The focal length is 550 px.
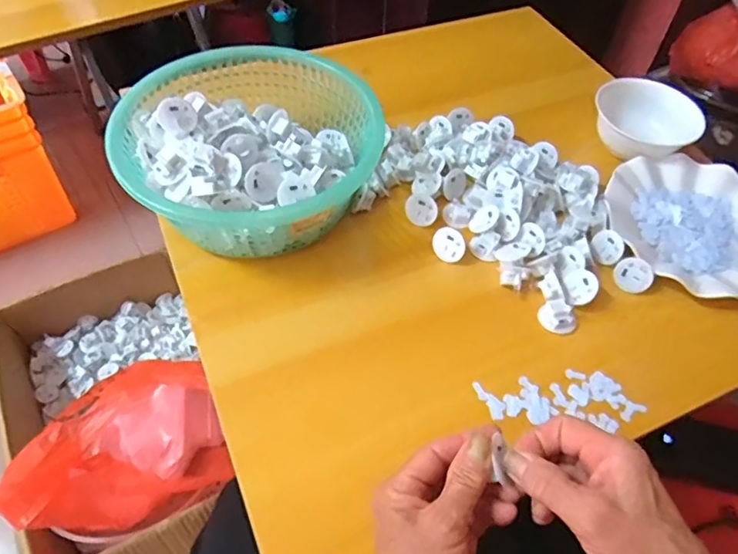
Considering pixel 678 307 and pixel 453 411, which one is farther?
pixel 678 307

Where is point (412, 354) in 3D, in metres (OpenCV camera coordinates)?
(0.037, 0.067, 0.477)

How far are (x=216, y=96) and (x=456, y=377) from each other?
381mm

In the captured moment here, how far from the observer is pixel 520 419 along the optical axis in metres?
0.433

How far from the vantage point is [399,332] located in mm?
489

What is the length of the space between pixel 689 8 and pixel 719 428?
754 millimetres

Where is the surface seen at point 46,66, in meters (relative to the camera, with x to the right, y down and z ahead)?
(-0.858, -0.559, 1.465)

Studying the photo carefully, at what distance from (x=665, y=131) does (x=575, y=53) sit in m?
0.196

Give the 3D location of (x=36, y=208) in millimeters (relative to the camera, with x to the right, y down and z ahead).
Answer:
(-681, -140, 1128)

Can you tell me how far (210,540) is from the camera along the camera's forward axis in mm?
467

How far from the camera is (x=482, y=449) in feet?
1.123

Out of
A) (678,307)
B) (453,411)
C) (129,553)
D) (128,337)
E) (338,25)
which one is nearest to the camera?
(453,411)

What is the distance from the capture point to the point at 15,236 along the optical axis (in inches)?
45.48

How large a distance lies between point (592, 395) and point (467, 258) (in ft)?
0.542

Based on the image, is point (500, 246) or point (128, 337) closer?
point (500, 246)

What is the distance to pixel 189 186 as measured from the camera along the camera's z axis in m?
0.459

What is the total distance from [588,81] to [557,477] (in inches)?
23.17

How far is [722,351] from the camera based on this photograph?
0.486 meters

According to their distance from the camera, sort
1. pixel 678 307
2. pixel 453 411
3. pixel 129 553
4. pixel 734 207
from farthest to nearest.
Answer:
pixel 129 553, pixel 734 207, pixel 678 307, pixel 453 411

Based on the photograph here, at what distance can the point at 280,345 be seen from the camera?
45.8 centimetres

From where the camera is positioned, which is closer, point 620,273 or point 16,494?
point 620,273

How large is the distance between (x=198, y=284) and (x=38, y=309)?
57.7 centimetres

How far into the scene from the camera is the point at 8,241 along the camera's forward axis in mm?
1153
